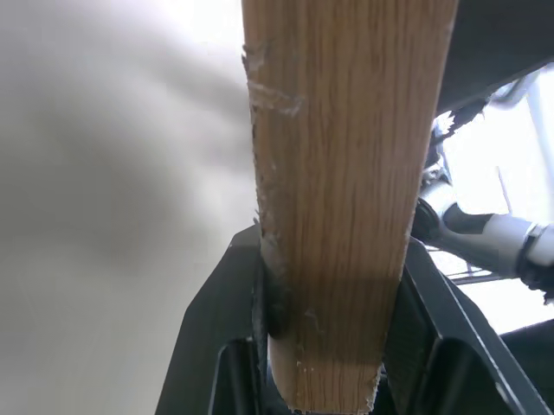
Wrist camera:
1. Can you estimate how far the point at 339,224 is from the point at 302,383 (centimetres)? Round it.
roughly 5 centimetres
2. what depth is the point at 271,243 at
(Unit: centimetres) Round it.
6 centimetres or so.
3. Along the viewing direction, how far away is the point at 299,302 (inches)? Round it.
The camera is 3 inches from the point at 299,302.
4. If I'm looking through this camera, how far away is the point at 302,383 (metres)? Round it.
The camera is 0.08 metres from the point at 302,383.
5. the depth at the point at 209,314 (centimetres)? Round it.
It's 6 centimetres away.
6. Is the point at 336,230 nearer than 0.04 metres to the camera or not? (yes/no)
No
